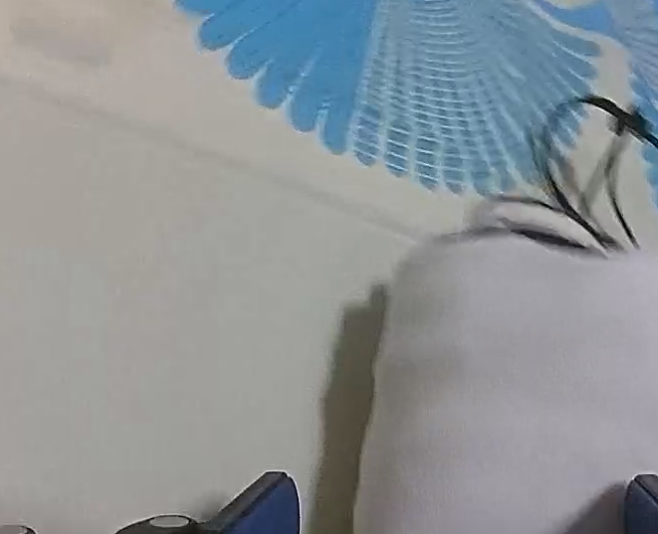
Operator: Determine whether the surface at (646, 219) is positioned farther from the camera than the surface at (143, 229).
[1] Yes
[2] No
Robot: 1
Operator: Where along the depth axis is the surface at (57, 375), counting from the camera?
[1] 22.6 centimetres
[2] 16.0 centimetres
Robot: 2
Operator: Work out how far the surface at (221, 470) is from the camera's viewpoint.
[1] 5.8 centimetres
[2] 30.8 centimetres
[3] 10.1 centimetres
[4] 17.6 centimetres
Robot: 4
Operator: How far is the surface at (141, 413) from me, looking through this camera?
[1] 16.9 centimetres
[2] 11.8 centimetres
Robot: 1
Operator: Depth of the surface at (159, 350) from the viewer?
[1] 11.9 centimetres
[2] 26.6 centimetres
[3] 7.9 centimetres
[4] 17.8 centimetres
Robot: 4
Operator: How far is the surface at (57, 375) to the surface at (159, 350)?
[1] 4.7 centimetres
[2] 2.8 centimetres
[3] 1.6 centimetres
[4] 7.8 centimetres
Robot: 2
